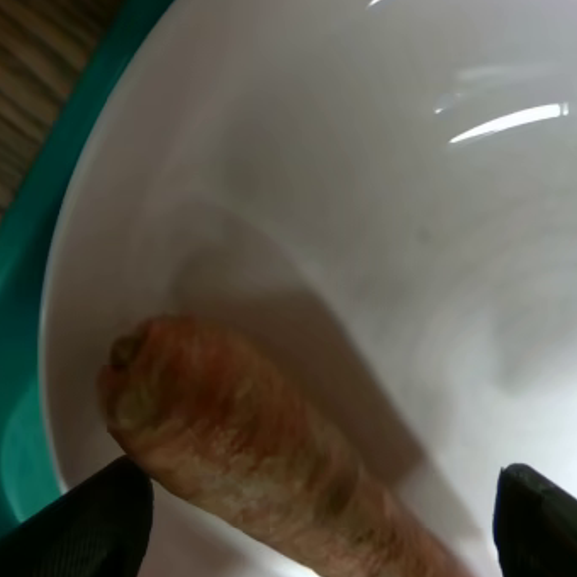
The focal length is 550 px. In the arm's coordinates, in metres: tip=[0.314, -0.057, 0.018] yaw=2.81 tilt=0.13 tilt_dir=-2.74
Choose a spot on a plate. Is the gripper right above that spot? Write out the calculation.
Plate: at (499, 190)
Where the gripper would land: (317, 470)
Offset right in the image ≈ 0.033 m
Offset up in the image ≈ 0.047 m
Image right, in the arm's axes = (cos(yaw), sin(yaw)) = (cos(2.81), sin(2.81)) = (-0.946, 0.326)
Image up, in the arm's axes = (-sin(yaw), cos(yaw)) = (-0.326, -0.946)
Move = offset right × image right + offset up × image up = 0.033 × (-0.946, 0.326) + 0.047 × (-0.326, -0.946) = (-0.047, -0.034) m
Target = tip + move = (0.314, -0.057) + (-0.047, -0.034) = (0.267, -0.091) m
Distance to move = √((-0.047)² + (-0.034)²) = 0.058 m
Lined up (within 0.02 m)? 0.058 ≥ 0.02, so no
